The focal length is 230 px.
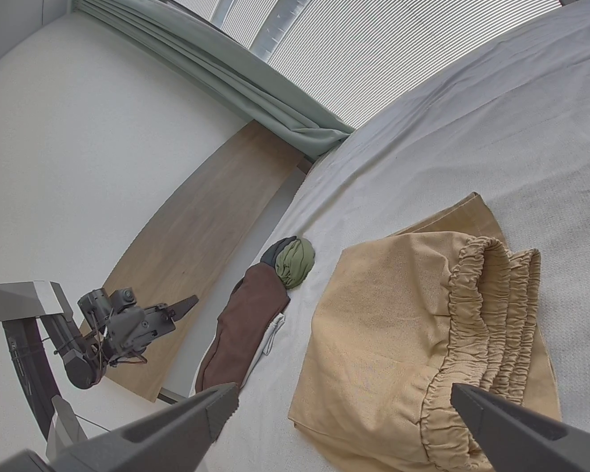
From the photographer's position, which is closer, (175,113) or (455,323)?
(455,323)

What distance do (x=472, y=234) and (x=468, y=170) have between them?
12.4cm

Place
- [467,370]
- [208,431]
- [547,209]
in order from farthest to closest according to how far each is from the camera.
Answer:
[547,209], [467,370], [208,431]

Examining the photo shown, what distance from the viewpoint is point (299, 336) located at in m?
0.350

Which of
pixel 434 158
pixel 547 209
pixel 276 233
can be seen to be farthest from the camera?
pixel 276 233

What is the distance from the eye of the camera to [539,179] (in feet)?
0.472

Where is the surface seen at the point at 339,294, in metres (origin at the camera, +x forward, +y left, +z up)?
(0.246, -0.048, -0.064)

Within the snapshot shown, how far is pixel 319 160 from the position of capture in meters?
1.322

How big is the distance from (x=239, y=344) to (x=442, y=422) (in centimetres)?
45.4

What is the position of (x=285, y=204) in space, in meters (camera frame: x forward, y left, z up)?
(1.293, 0.052, 0.171)

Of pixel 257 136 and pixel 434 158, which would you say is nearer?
pixel 434 158

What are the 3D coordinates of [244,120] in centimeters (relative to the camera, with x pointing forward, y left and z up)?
(137.8, 32.4, 70.5)

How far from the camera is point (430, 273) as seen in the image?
0.541ft

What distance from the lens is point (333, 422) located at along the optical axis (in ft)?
0.452

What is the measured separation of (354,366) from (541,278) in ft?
0.521

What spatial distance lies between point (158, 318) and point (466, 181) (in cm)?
48.1

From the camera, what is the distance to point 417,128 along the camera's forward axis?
1.581ft

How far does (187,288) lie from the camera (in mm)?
919

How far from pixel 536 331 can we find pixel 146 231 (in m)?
1.162

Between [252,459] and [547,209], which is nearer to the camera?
[547,209]

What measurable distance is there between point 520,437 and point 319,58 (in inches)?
54.21

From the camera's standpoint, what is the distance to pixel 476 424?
47mm

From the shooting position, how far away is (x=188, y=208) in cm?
104.6
